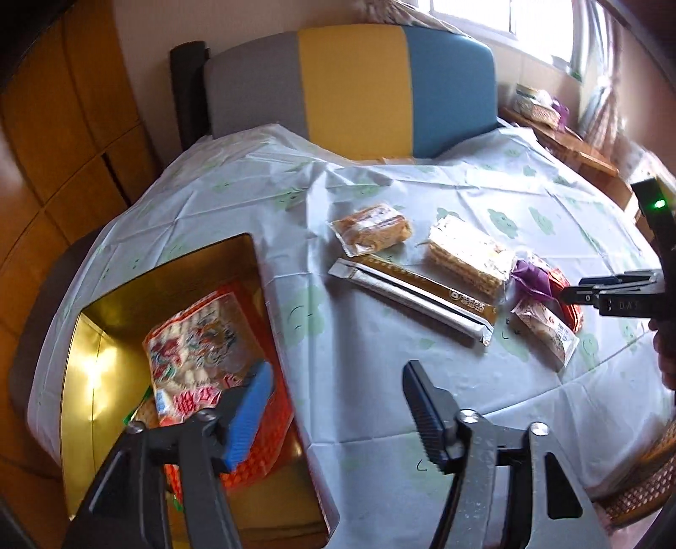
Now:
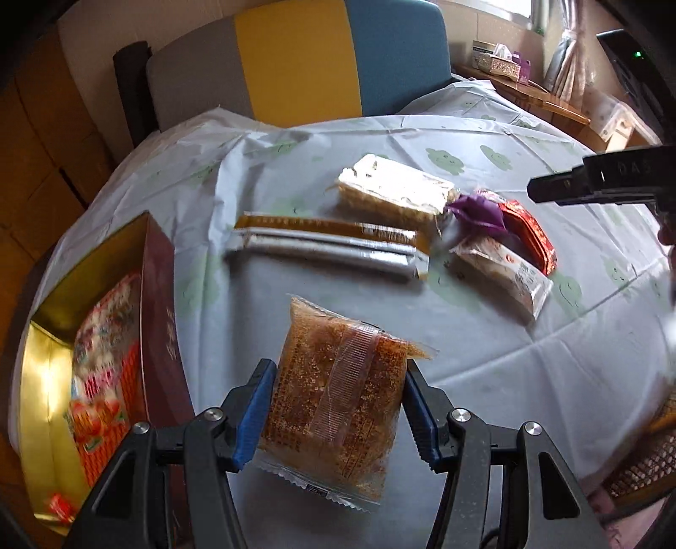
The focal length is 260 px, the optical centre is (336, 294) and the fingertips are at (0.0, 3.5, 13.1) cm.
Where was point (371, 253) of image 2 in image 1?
[456, 316]
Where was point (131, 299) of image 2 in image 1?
[224, 317]
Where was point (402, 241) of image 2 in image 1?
[477, 311]
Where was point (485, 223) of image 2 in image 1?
[538, 291]
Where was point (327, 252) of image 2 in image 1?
[424, 305]
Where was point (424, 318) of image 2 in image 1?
[492, 362]
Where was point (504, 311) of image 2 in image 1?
[544, 361]
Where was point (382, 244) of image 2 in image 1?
[463, 310]
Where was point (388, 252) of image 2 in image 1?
[467, 318]
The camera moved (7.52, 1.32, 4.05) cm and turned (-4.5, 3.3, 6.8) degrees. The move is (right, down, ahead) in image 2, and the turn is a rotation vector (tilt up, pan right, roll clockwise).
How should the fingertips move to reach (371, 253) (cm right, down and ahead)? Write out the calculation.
In image 1: (456, 316)
Lens distortion: too large to triangulate
Estimated depth ≈ 18.7 cm
Right of the camera = (x − centre x) × depth ÷ focal length = (371 − 336) × 18.7 ÷ 260 = 2.5 cm
Down from the camera = (y − centre y) × depth ÷ focal length = (253 − 294) × 18.7 ÷ 260 = -2.9 cm
Offset = (right, down, depth) − fingertips = (2.5, -2.9, 18.7) − (0.0, 3.5, 13.1) = (2.5, -6.4, 5.6) cm
Between the fingers? no
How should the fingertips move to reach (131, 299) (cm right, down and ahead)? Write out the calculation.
In image 1: (224, 317)
Lens distortion: too large to triangulate
Estimated depth ≈ 18.7 cm
Right of the camera ≈ -19.1 cm
Down from the camera ≈ 0.4 cm
Offset = (right, down, depth) − fingertips = (-19.1, 0.4, 18.7) − (0.0, 3.5, 13.1) = (-19.1, -3.1, 5.6) cm
Between the fingers? no
